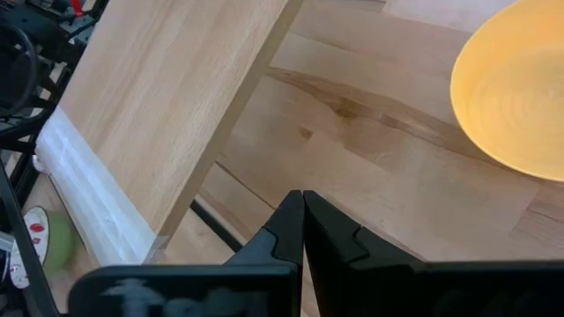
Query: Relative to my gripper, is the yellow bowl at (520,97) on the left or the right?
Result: right
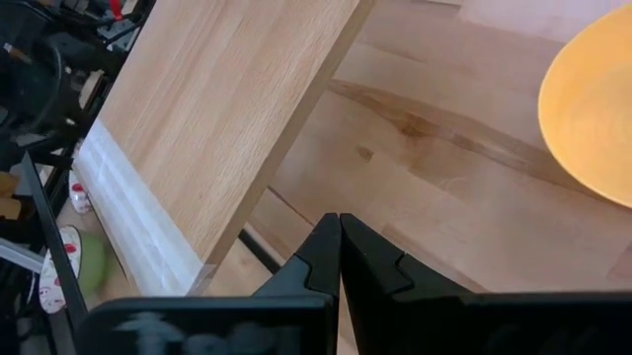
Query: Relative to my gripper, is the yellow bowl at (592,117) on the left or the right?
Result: right
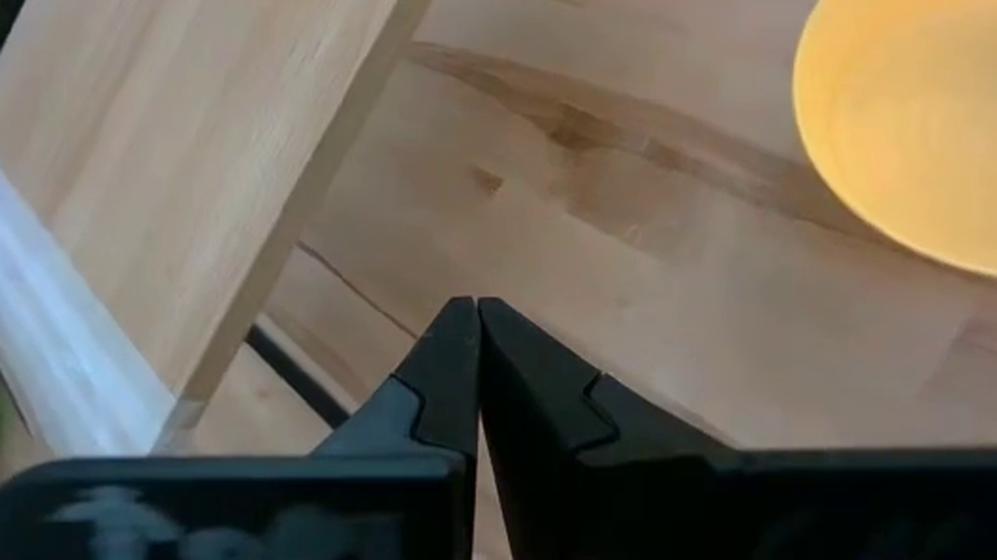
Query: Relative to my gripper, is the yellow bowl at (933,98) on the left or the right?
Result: right
